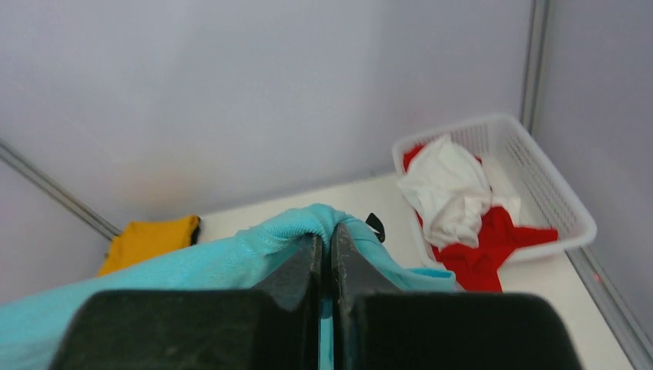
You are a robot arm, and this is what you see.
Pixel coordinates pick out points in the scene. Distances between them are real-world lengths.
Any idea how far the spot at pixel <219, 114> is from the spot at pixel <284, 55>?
8.1 inches.

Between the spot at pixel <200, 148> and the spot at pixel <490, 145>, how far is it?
26.9 inches.

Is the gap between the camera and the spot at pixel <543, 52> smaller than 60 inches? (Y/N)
Y.

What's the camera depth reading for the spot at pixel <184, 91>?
27.5 inches.

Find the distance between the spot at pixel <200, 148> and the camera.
31.7 inches.

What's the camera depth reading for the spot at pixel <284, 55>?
25.4 inches.

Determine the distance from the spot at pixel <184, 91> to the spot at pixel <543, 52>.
28.1 inches.

